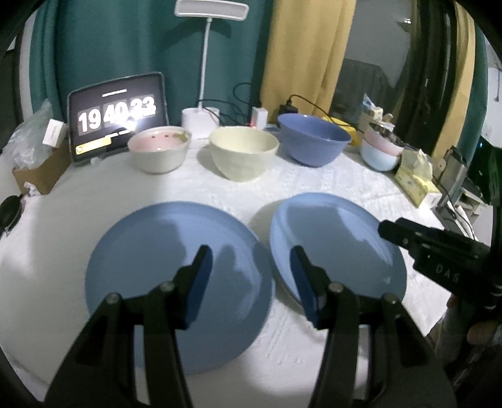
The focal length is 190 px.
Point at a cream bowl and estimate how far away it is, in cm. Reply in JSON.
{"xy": [246, 145], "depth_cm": 36.6}
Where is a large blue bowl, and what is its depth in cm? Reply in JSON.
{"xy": [312, 141], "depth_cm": 32.1}
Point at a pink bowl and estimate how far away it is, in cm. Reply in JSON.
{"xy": [373, 138], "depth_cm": 37.6}
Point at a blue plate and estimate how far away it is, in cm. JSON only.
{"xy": [141, 252], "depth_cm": 18.4}
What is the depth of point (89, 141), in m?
0.294
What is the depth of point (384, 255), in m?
0.210
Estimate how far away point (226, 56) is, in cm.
37.1
